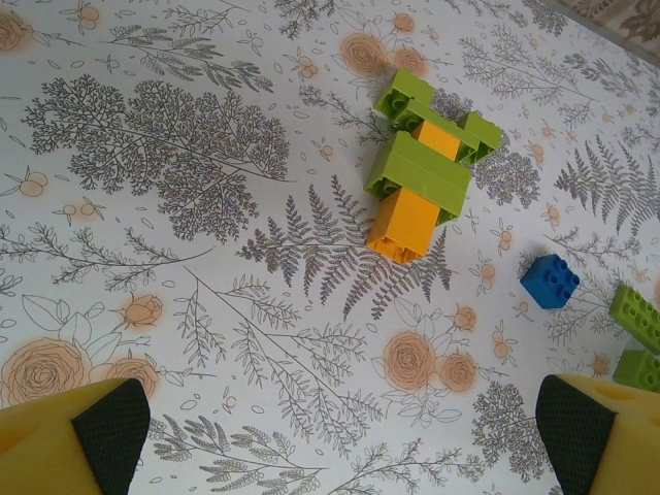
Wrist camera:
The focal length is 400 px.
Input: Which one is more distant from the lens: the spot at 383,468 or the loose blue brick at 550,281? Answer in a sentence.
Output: Between the loose blue brick at 550,281 and the spot at 383,468, the one that lies farther from the camera is the loose blue brick at 550,281.
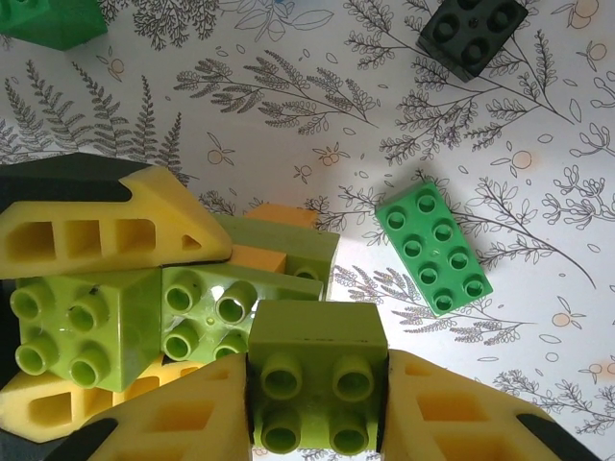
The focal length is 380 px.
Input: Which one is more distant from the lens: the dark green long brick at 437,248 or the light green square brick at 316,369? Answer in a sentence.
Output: Between the light green square brick at 316,369 and the dark green long brick at 437,248, the one that lies farther from the camera is the dark green long brick.
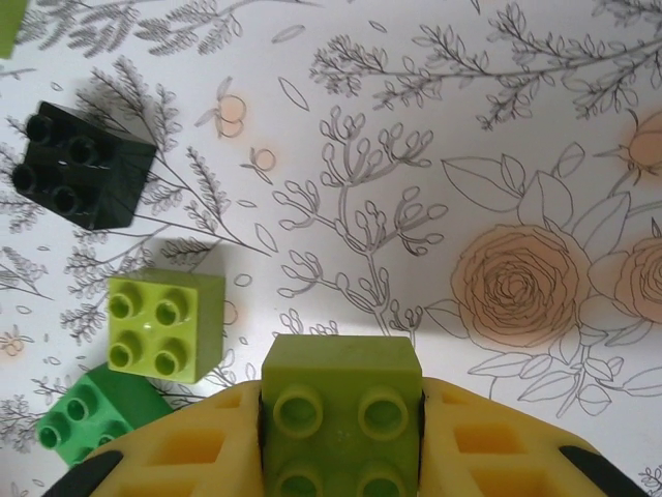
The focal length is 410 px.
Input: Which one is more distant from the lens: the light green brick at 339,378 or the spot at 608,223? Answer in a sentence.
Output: Between the spot at 608,223 and the light green brick at 339,378, the one that lies farther from the camera is the spot at 608,223.
